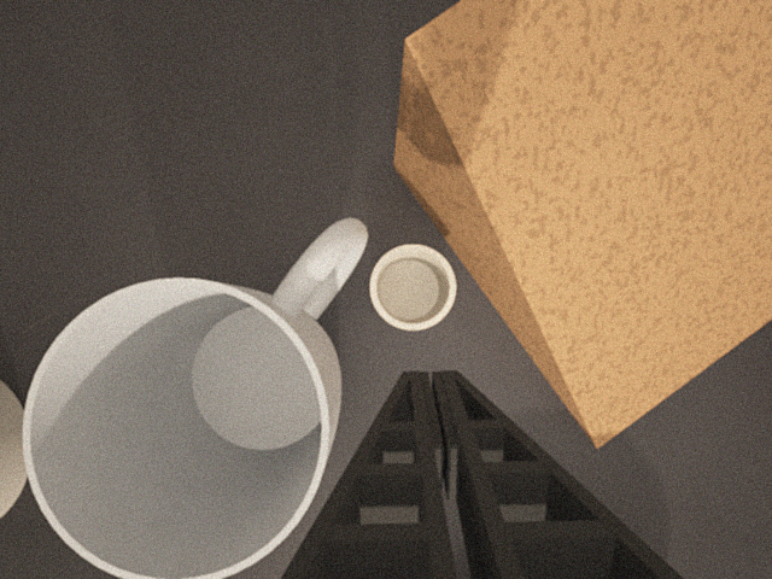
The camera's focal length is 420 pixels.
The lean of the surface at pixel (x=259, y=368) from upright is 90 degrees.
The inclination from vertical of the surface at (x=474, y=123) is 60 degrees.
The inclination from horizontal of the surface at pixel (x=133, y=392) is 87 degrees.
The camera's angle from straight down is 2 degrees.
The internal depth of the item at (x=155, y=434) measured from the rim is 3.2 inches.
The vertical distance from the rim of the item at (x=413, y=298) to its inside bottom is 1.0 inches.
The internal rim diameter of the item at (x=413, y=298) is 1.2 inches.
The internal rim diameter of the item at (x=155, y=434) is 3.0 inches.
